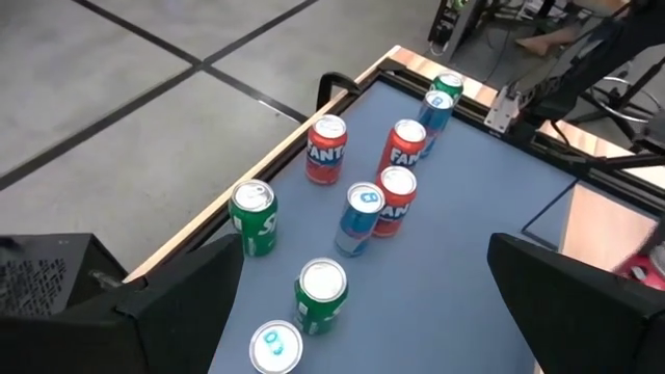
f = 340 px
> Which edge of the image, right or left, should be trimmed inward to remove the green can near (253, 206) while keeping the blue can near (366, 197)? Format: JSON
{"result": "left"}
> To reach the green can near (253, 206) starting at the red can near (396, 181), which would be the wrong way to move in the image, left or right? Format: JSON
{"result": "right"}
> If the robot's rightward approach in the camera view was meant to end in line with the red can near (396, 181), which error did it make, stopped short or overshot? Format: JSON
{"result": "stopped short"}
